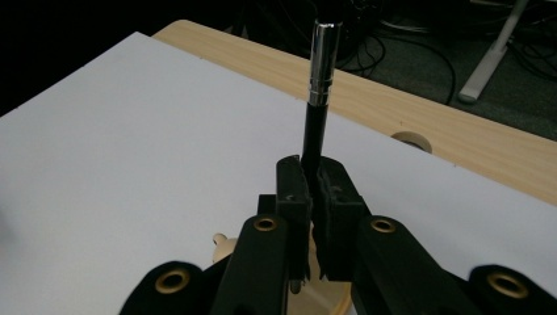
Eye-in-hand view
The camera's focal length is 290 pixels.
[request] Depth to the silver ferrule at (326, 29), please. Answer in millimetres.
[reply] roughly 71 mm
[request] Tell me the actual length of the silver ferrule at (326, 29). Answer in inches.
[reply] roughly 0.9 in
